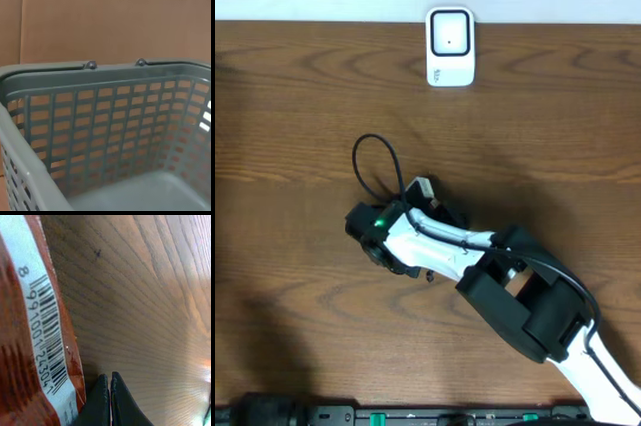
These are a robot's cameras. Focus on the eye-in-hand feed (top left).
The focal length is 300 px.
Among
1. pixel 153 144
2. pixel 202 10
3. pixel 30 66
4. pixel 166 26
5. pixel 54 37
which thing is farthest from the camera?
pixel 202 10

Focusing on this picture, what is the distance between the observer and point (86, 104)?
0.44 m

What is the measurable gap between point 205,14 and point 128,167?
41.6cm

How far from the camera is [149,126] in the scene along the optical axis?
0.55 metres

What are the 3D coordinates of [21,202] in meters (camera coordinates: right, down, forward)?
(-0.087, 0.100, 0.300)

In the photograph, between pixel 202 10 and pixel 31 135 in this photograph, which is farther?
pixel 202 10

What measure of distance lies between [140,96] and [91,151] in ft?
0.41

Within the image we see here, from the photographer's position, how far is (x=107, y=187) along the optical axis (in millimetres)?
552

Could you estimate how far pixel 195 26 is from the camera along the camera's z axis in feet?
2.34

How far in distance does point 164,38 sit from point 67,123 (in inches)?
13.59

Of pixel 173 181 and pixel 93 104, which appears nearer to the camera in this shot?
pixel 93 104

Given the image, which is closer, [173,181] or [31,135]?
[31,135]

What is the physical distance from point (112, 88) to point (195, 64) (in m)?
0.19

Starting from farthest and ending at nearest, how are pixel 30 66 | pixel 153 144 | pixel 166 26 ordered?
pixel 166 26
pixel 153 144
pixel 30 66

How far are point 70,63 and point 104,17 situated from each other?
17.3 cm

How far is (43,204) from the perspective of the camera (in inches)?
7.30

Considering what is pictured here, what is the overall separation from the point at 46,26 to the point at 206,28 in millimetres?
434

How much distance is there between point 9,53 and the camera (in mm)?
476

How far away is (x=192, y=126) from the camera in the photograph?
1.885 feet

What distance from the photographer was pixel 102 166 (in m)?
0.52

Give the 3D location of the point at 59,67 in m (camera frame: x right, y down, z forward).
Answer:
(-0.061, -0.050, 0.399)

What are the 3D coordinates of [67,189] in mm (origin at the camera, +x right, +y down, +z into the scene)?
(-65, 144, 500)

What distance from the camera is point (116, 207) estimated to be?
520mm
